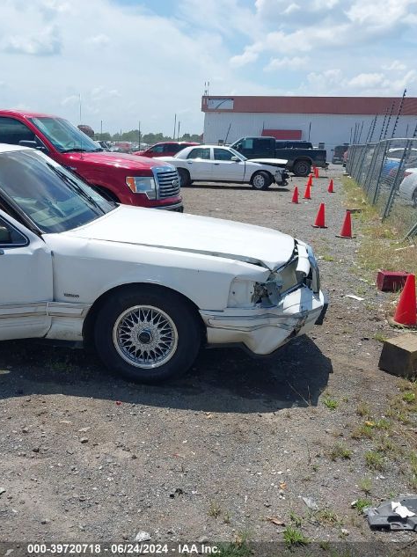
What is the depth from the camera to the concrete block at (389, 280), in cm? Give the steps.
Edges: (376, 277), (407, 277)
Physical size parallel to the image plane ~ 37.2 cm
Size in pixels = 407 - 376 = 31 px
Focal length ~ 570 px
Depth = focal length * physical size / size in pixels = 570 * 37.2 / 31 = 684.0 cm
